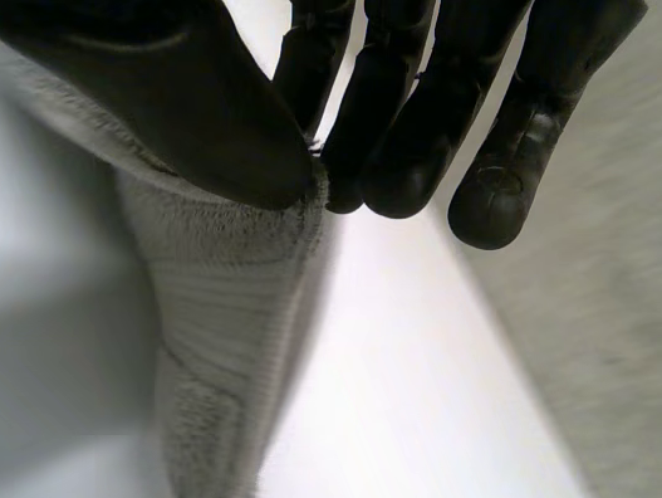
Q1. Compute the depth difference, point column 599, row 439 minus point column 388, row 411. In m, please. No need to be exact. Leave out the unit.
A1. 0.14

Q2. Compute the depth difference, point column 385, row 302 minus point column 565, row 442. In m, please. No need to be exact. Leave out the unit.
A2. -0.10

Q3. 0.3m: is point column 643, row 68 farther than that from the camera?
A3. Yes

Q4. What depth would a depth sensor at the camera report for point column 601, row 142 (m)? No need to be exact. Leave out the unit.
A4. 0.56

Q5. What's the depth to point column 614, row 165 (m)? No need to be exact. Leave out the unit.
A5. 0.56

